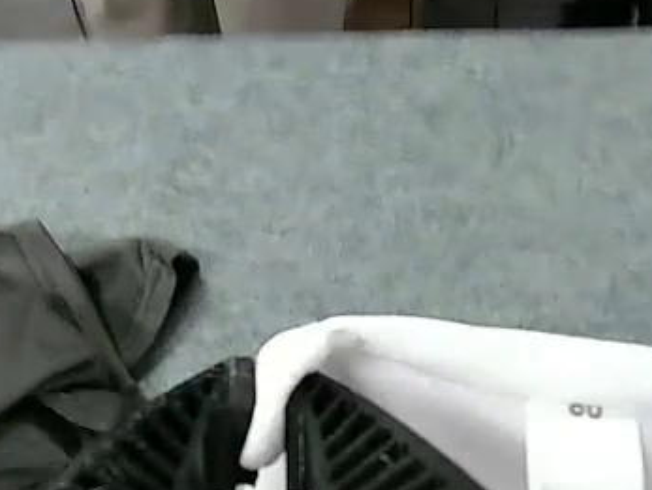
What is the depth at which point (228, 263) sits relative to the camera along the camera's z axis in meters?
0.442

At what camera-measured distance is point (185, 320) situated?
16.77 inches

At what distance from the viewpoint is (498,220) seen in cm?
43.9

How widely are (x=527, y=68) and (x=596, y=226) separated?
11.1cm

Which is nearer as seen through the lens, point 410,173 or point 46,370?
point 46,370

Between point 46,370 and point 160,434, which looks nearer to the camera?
point 160,434

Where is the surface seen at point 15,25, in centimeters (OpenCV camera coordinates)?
(-53.7, -38.1, 146.1)

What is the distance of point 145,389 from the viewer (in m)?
0.409

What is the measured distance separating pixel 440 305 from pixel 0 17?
4.275ft

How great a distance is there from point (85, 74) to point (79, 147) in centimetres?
5.9

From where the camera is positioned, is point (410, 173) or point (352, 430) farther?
point (410, 173)

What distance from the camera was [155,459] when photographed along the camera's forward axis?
0.335 feet

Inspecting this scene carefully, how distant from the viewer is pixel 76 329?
388 millimetres

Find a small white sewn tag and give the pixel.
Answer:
[583,466]

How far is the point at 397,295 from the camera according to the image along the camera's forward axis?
42.2cm

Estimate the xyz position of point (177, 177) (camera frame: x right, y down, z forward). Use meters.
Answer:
(-0.083, -0.038, 0.475)

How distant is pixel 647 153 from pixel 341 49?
18.4cm

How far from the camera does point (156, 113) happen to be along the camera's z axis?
503 millimetres
